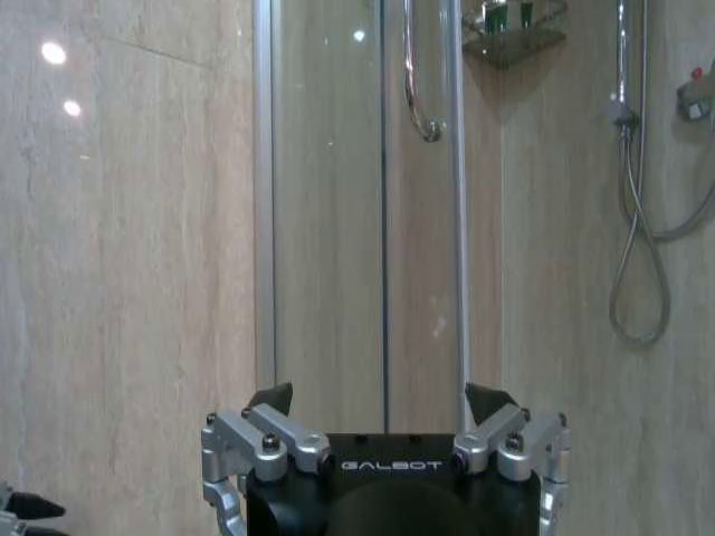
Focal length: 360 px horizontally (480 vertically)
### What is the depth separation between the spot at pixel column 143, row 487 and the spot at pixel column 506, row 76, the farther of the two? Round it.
around 60 centimeters

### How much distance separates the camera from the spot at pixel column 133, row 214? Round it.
around 65 centimeters

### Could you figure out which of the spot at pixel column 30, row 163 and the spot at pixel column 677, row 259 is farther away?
the spot at pixel column 677, row 259

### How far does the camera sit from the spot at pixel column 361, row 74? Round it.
around 50 centimeters

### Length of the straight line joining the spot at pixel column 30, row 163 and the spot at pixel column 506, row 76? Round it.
around 130 centimeters

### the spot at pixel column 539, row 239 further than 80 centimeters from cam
yep

